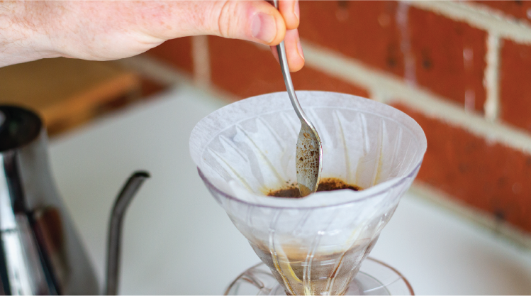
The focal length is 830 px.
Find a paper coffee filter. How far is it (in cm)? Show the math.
Position in the image: (271, 147)
Opposite edges: (190, 149), (424, 145)
Size in the image = √((424 − 190)² + (149 − 145)²) = 234 px
True size ≈ 12.1 cm
Depth = focal length × true size ÷ size in the image = 830 × 12.1 ÷ 234 = 42.9 cm
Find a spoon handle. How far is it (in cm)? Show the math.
Position in the image: (289, 82)
Opposite edges: (278, 45), (308, 124)
Size in the image = √((308 − 278)² + (124 − 45)²) = 85 px
True size ≈ 4.3 cm
Depth = focal length × true size ÷ size in the image = 830 × 4.3 ÷ 85 = 42.0 cm
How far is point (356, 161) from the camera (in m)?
0.434
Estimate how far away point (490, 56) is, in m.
0.596
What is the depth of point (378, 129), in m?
0.424
